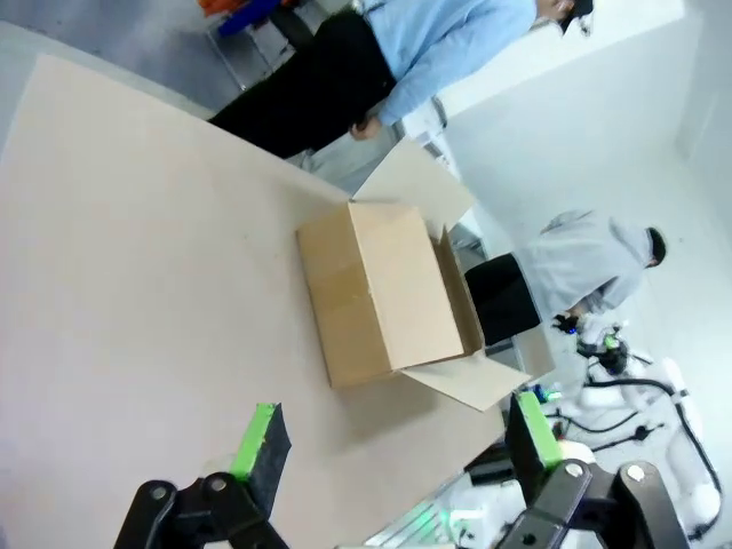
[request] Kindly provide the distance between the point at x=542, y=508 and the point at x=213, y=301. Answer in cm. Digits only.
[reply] 51.6
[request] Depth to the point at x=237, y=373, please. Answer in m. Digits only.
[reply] 0.522
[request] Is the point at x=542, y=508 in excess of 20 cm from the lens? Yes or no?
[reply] no
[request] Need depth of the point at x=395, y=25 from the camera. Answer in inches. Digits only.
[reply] 35.8
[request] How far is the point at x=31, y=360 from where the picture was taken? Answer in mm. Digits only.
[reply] 276
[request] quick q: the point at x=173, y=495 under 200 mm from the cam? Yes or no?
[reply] yes
